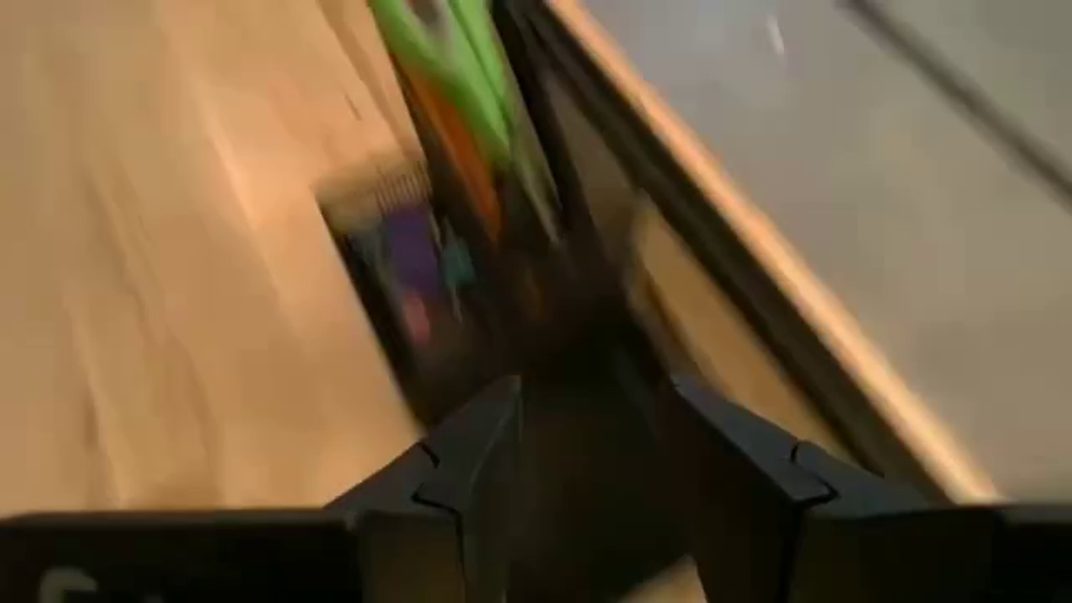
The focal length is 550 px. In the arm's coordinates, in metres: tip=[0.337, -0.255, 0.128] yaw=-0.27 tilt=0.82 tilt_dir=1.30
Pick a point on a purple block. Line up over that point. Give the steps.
Purple block: at (411, 252)
Where the gripper would land: (573, 490)
Gap right in the picture ≈ -0.079 m
Gap up in the picture ≈ 0.114 m
Picture right, in the arm's axes = (cos(yaw), sin(yaw)) = (cos(-0.27), sin(-0.27)) = (0.964, -0.267)
Picture up, in the arm's axes = (-sin(yaw), cos(yaw)) = (0.267, 0.964)
Move = gap right × picture right + gap up × picture up = -0.079 × (0.964, -0.267) + 0.114 × (0.267, 0.964) = (-0.046, 0.131) m
Target = tip + move = (0.337, -0.255) + (-0.046, 0.131) = (0.291, -0.124) m
Distance to move = √((-0.046)² + 0.131²) = 0.139 m
Lined up to begin with (within 0.02 m)? 0.139 ≥ 0.02, so no
